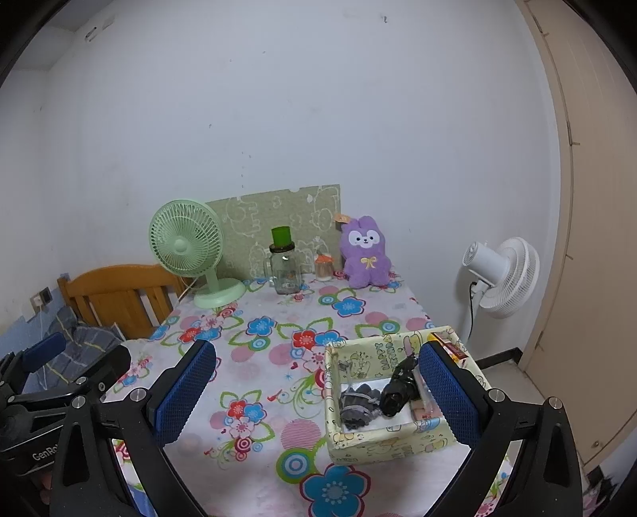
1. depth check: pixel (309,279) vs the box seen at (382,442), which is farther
pixel (309,279)
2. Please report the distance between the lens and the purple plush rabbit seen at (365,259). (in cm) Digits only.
66.6
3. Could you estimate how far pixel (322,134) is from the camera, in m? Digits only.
0.648
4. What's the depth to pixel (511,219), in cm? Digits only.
73.8
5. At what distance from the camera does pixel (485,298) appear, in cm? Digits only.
67.9
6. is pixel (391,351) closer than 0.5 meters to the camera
yes
